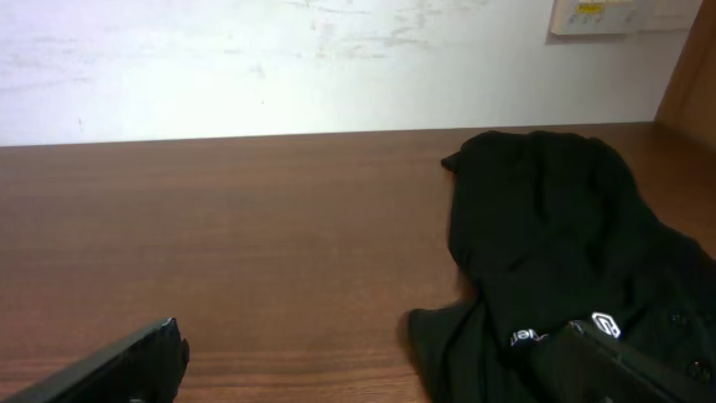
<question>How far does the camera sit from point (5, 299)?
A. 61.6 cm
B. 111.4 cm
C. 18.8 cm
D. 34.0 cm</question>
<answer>D</answer>
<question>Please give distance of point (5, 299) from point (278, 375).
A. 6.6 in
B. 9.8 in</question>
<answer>B</answer>
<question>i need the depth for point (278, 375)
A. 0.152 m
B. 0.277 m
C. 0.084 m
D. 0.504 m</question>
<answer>B</answer>
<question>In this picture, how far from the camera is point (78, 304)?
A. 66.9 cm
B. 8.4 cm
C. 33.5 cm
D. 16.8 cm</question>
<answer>C</answer>
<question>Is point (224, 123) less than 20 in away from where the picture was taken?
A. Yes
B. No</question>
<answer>B</answer>
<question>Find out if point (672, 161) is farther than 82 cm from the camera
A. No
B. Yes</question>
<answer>A</answer>
